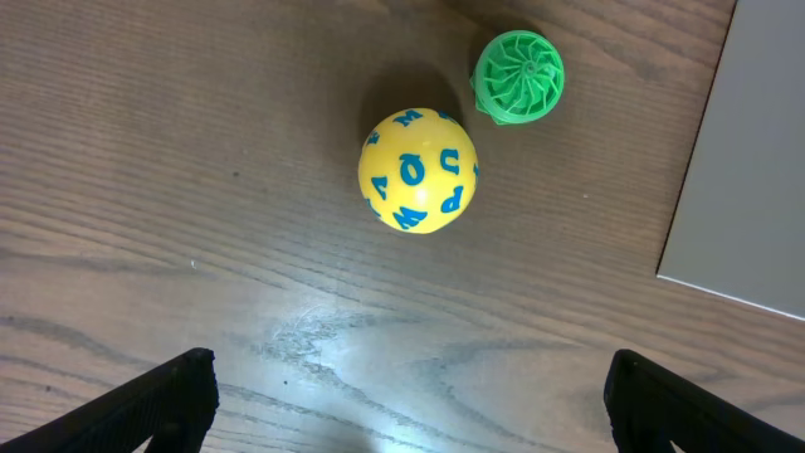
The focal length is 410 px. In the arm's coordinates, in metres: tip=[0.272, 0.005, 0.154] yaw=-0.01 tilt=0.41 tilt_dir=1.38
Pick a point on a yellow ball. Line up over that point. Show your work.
Yellow ball: at (418, 167)
Going straight down, the gripper lands at: (383, 266)
Offset right in the image ≈ 0.014 m
Offset up in the image ≈ 0.056 m
Image right, in the arm's axes = (cos(yaw), sin(yaw)) = (cos(-0.01), sin(-0.01)) = (1.000, -0.010)
Image up, in the arm's axes = (-sin(yaw), cos(yaw)) = (0.010, 1.000)
Move = offset right * image right + offset up * image up = 0.014 * (1.000, -0.010) + 0.056 * (0.010, 1.000) = (0.015, 0.056) m
Target = tip + move = (0.272, 0.005) + (0.015, 0.056) = (0.287, 0.061) m
Distance to move = sqrt(0.015^2 + 0.056^2) = 0.058 m
Lined up already (within 0.02 m)? 0.058 >= 0.02, so no
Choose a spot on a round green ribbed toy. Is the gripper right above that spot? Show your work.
Round green ribbed toy: at (518, 76)
Going straight down, the gripper lands at: (383, 266)
Offset right in the image ≈ 0.074 m
Offset up in the image ≈ 0.111 m
Image right, in the arm's axes = (cos(yaw), sin(yaw)) = (cos(-0.01), sin(-0.01)) = (1.000, -0.010)
Image up, in the arm's axes = (-sin(yaw), cos(yaw)) = (0.010, 1.000)
Move = offset right * image right + offset up * image up = 0.074 * (1.000, -0.010) + 0.111 * (0.010, 1.000) = (0.075, 0.110) m
Target = tip + move = (0.272, 0.005) + (0.075, 0.110) = (0.347, 0.115) m
Distance to move = sqrt(0.075^2 + 0.110^2) = 0.133 m
Lined up (within 0.02 m)? 0.133 >= 0.02, so no
